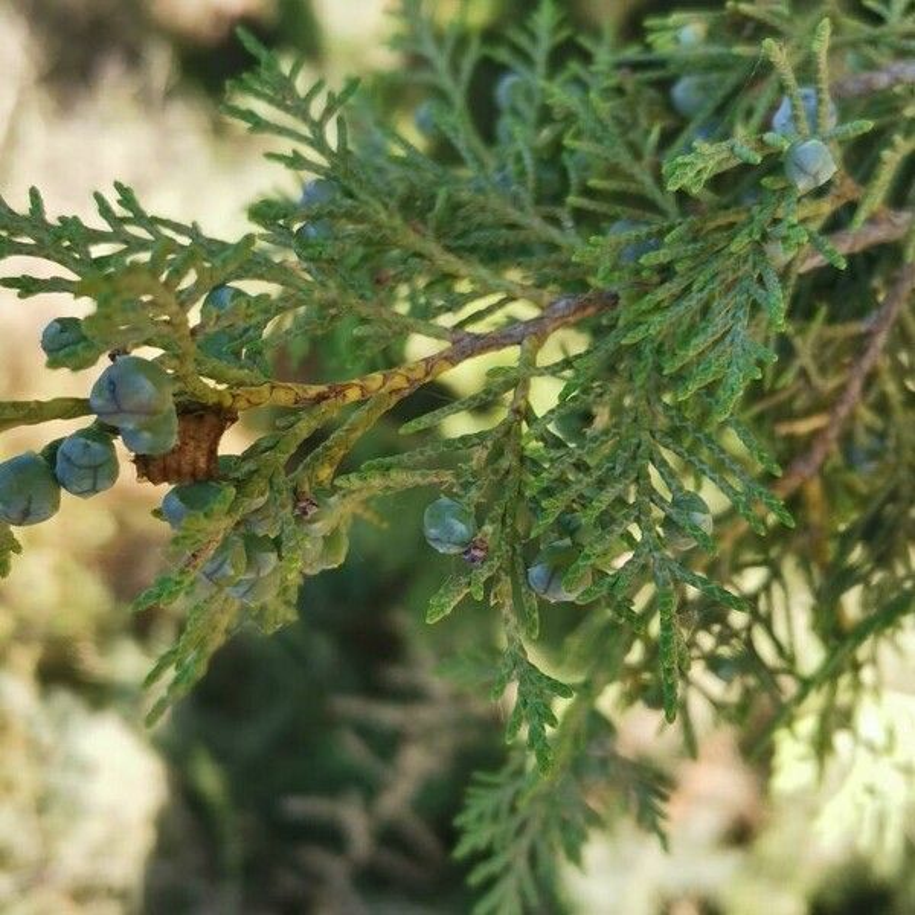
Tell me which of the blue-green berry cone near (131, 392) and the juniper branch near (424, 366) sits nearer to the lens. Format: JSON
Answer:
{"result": "blue-green berry cone"}
